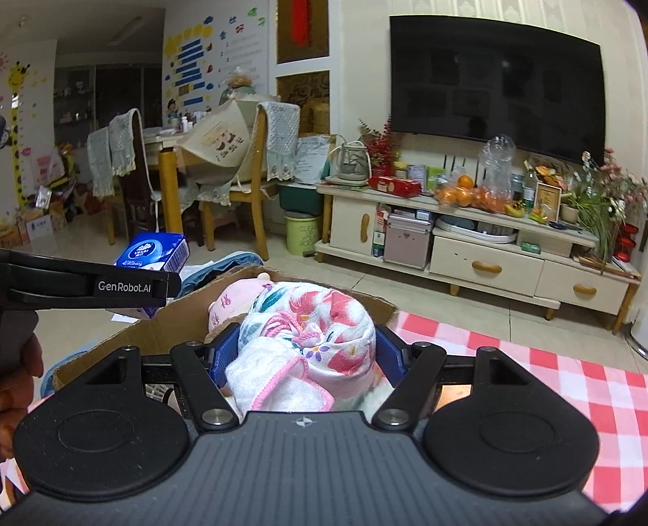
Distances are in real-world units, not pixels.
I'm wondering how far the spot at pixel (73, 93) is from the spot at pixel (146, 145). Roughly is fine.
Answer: roughly 2.6 meters
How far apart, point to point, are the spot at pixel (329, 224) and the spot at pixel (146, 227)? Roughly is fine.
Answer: roughly 1.0 meters
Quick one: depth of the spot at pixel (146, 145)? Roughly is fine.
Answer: roughly 1.3 meters
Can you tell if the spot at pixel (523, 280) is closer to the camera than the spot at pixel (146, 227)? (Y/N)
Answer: Y
